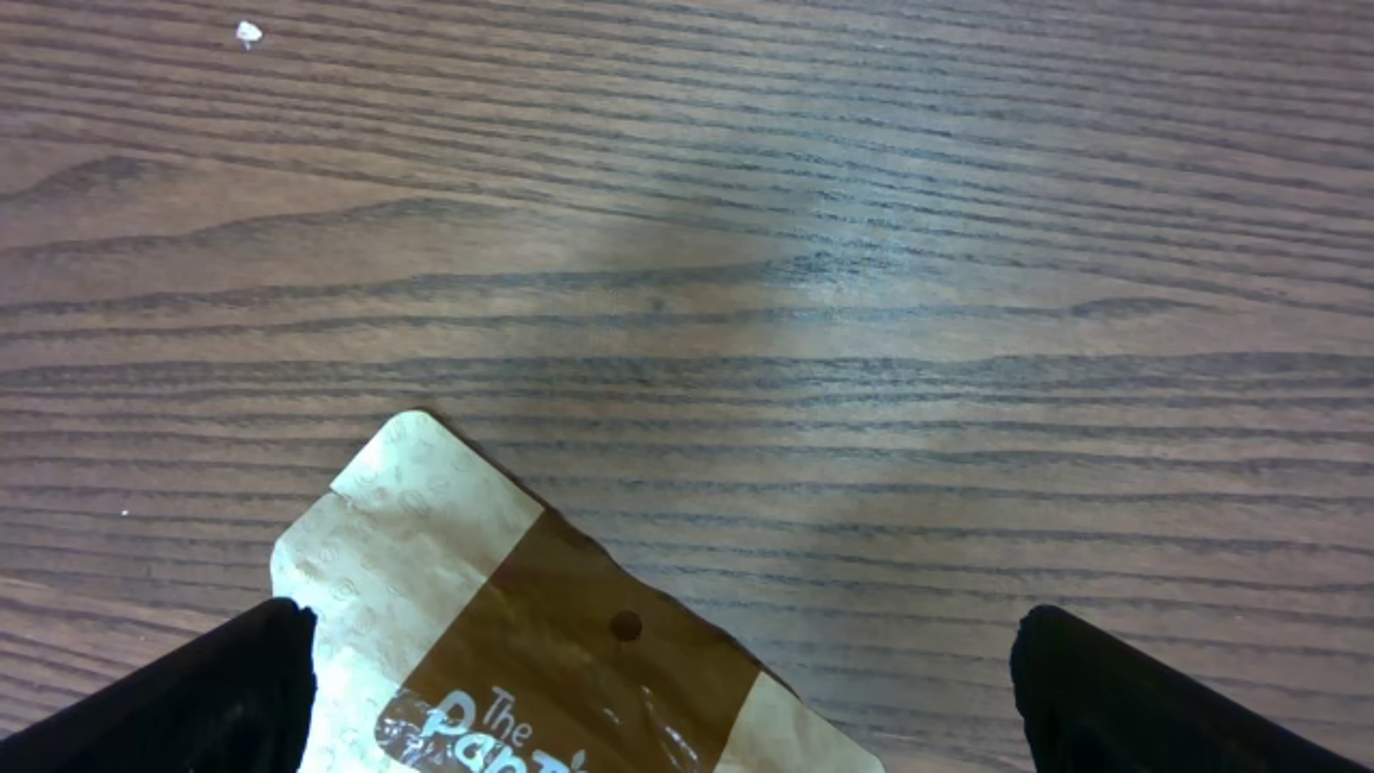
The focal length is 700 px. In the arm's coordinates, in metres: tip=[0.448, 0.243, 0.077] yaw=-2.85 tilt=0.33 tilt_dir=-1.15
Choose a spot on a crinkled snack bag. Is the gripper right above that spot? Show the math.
Crinkled snack bag: pixel (512, 662)
Where the gripper would land: (695, 489)
Gap right in the picture ≈ -0.042 m
Gap up in the picture ≈ -0.035 m
Picture right, in the arm's axes = (cos(yaw), sin(yaw)) = (cos(-2.85), sin(-2.85)) = (-0.958, -0.287)
Picture up, in the arm's axes = (-sin(yaw), cos(yaw)) = (0.287, -0.958)
Move = gap right * picture right + gap up * picture up = -0.042 * (-0.958, -0.287) + (-0.035) * (0.287, -0.958) = (0.030, 0.046) m
New position = tip + move = (0.448, 0.243) + (0.030, 0.046) = (0.478, 0.289) m
Length of the move = sqrt(0.030^2 + 0.046^2) = 0.055 m
Lined up (within 0.02 m)? 0.055 >= 0.02, so no
